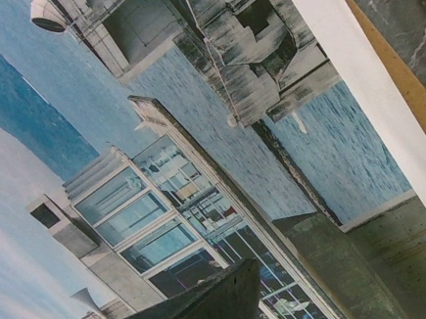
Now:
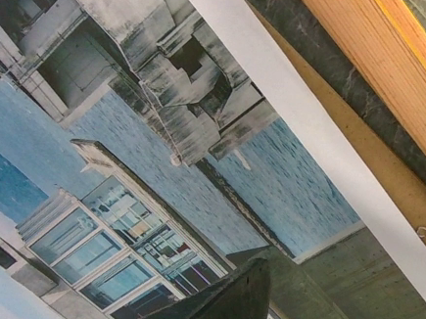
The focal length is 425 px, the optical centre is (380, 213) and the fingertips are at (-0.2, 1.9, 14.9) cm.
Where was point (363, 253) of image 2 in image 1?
[411, 222]
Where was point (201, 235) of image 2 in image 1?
[249, 199]
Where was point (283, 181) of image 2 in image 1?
[338, 146]
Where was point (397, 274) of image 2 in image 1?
out of view
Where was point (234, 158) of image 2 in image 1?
[291, 120]
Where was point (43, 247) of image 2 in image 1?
[88, 206]
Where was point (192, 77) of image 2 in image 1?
[258, 36]
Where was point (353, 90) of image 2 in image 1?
[423, 49]
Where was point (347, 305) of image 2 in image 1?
[389, 276]
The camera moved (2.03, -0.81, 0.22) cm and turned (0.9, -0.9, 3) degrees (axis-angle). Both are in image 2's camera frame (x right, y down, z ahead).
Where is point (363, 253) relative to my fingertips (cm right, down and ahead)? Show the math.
Same point in image 1: (411, 222)
Lens distortion: small
Without the rotation = (411, 222) rotated by (-0.9, 0.9, -3) degrees = (418, 227)
Shift in x = 418 - 363 = 55 px
Pixels from centre = 418 - 380 = 38 px
Depth = (focal length * move right - pixels from centre * move ahead) / shift = (425 * 2.03 - 38 * 0.22) / 55 = (862.75 - 8.36) / 55 = 854.39 / 55 = 15.5 cm
Right of the camera = (x - centre x) * depth / focal length = (363 - 380) * 15.5 / 425 = -0.6 cm
Down from the camera = (y - centre y) * depth / focal length = (253 - 213) * 15.5 / 425 = 1.5 cm
Offset = (right, down, depth) - fingertips = (-0.6, 1.5, 15.5) - (-0.2, 1.9, 14.9) = (-0.4, -0.4, 0.6) cm
Between the fingers? maybe
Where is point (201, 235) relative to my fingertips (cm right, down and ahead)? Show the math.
Same point in image 1: (249, 199)
Lens distortion: small
Without the rotation = (249, 199) rotated by (-0.9, 0.9, -3) degrees = (256, 212)
Shift in x = 256 - 201 = 55 px
Pixels from centre = 256 - 380 = -124 px
Depth = (focal length * move right - pixels from centre * move ahead) / shift = (425 * 2.03 - (-124) * 0.22) / 55 = (862.75 - (-27.28)) / 55 = 890.03 / 55 = 16.2 cm
Right of the camera = (x - centre x) * depth / focal length = (201 - 380) * 16.2 / 425 = -6.8 cm
Down from the camera = (y - centre y) * depth / focal length = (235 - 213) * 16.2 / 425 = 0.8 cm
Offset = (right, down, depth) - fingertips = (-6.8, 0.8, 16.2) - (-0.2, 1.9, 14.9) = (-6.6, -1.1, 1.3) cm
Between the fingers? no
